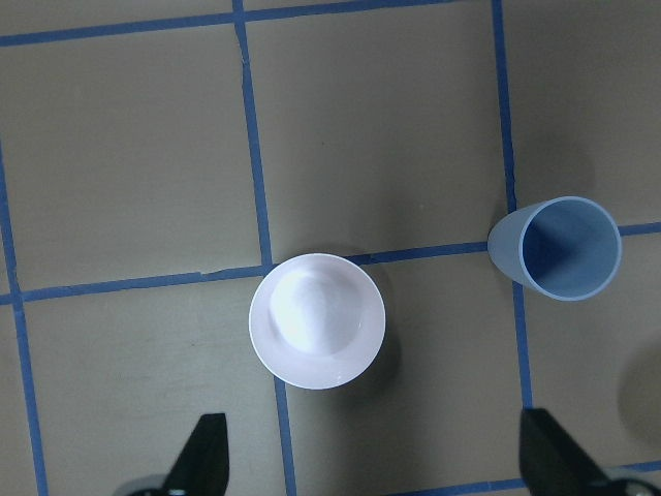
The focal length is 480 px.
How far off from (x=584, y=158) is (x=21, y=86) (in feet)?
1.722

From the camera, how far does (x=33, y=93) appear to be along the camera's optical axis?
0.438 meters

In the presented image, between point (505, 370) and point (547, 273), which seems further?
point (505, 370)

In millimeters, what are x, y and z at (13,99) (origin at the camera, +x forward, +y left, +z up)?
(438, 296, 134)

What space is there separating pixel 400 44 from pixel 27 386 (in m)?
0.474

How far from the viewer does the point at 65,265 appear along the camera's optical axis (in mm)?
451

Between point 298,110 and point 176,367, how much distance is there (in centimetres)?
26.8

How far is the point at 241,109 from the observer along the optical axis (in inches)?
17.50

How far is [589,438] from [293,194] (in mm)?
377

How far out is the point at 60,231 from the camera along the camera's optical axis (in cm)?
44.9

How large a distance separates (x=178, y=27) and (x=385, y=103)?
20.0 centimetres

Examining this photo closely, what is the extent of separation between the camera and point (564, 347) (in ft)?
1.547

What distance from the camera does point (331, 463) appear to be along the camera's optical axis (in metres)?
0.471

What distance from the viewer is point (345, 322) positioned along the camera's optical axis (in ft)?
1.496

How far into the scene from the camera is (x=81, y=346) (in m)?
0.455

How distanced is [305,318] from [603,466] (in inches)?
13.07

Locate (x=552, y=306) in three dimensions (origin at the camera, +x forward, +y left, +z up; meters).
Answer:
(0.468, -0.207, -0.058)

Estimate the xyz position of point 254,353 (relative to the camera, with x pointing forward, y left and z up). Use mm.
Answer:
(459, 80, -102)

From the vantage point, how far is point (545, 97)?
1.480ft
